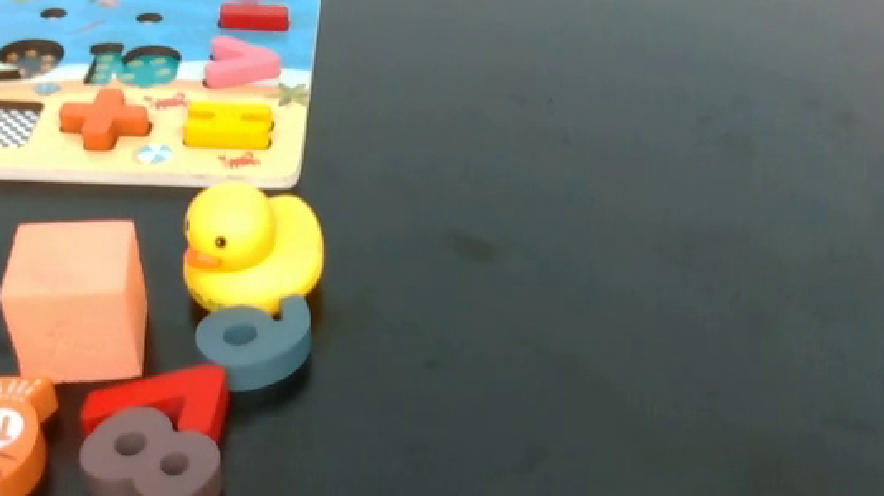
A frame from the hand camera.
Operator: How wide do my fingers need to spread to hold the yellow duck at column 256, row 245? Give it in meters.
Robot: 0.043 m.
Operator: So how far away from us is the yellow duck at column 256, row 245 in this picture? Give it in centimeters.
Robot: 29.7 cm.
